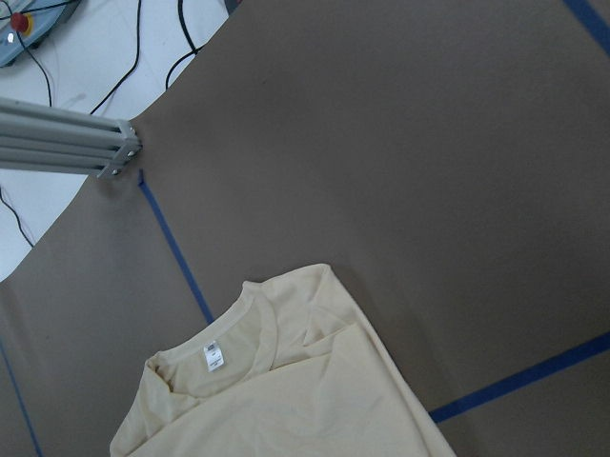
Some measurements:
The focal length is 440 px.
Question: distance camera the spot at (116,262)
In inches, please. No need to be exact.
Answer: Around 21 in.

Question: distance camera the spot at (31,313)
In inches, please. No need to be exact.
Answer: Around 24 in.

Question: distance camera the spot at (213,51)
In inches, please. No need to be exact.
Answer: Around 17 in.

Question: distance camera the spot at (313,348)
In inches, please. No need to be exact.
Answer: Around 15 in.

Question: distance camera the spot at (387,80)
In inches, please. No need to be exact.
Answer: Around 14 in.

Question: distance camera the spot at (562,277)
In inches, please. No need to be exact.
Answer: Around 12 in.

